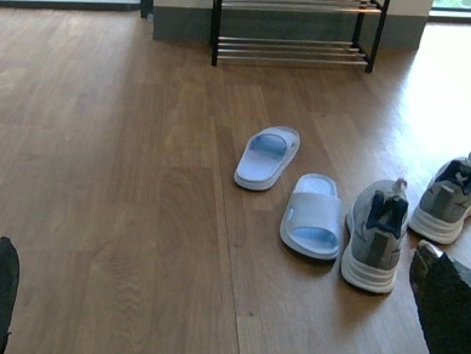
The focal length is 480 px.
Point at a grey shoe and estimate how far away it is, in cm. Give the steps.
Position in the image: (378, 213)
Edges: (367, 290), (382, 181)
Size in the image = √((382 - 367)² + (290 - 181)²) = 110 px
Real size ≈ 16.8 cm
Distance = focal length · real size / size in the image = 480 · 16.8 / 110 = 73.3 cm
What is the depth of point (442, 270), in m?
0.089
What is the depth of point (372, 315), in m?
0.715
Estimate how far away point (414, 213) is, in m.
0.859
